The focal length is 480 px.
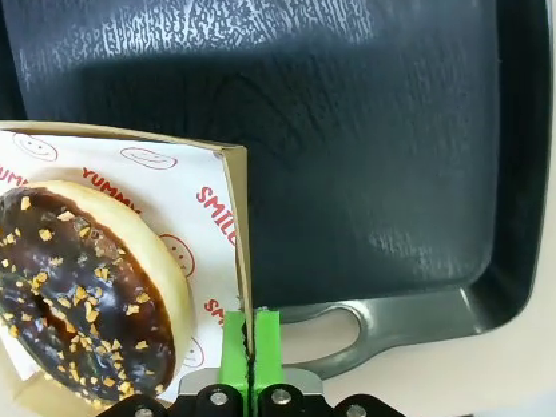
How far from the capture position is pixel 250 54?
0.222 metres

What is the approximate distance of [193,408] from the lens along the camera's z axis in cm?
10.0

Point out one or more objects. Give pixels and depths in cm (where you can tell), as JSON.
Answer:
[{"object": "cardboard box", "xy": [237, 186]}, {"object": "black tray", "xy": [374, 79], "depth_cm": 22.7}, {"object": "chocolate donut", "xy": [82, 294], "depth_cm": 13.7}]

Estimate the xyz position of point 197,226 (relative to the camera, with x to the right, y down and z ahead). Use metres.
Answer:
(-0.024, 0.005, 0.141)

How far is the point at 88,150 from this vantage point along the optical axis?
0.440 ft

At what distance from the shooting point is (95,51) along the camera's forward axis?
0.221 meters

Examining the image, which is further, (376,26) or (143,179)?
(376,26)

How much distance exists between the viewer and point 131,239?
132 mm

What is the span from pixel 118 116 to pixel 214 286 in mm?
127

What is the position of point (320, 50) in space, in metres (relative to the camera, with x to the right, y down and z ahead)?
(0.021, -0.075, 0.221)

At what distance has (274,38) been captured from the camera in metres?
0.219

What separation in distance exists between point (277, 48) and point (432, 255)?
14.4 cm

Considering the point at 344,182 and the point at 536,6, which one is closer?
the point at 536,6

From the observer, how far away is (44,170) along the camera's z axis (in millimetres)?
139

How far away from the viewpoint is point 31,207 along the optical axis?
0.133 metres

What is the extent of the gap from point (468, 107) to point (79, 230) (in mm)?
194

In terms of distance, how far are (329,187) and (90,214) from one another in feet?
0.478

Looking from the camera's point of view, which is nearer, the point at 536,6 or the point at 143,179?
the point at 143,179
